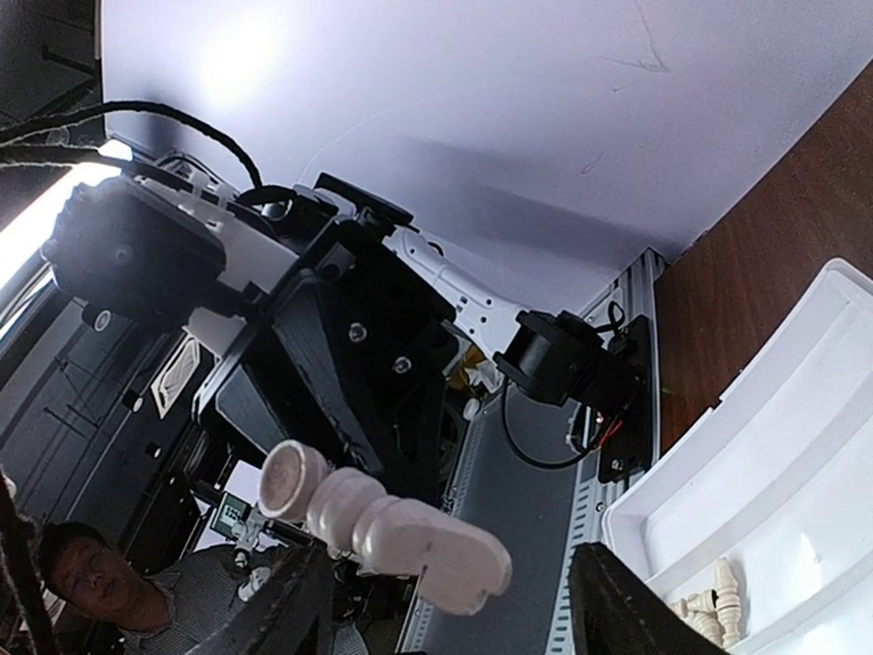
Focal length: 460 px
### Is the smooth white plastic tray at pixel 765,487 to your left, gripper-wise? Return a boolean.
false

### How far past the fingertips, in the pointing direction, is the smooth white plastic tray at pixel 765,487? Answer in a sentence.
Only counting the approach direction, the smooth white plastic tray at pixel 765,487 is forward of the fingertip plane by 0.103 metres.

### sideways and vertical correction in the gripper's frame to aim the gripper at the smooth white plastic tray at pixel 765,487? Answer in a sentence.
The in-plane displacement from the gripper axis to the smooth white plastic tray at pixel 765,487 amounts to 0.196 metres right and 0.095 metres down.

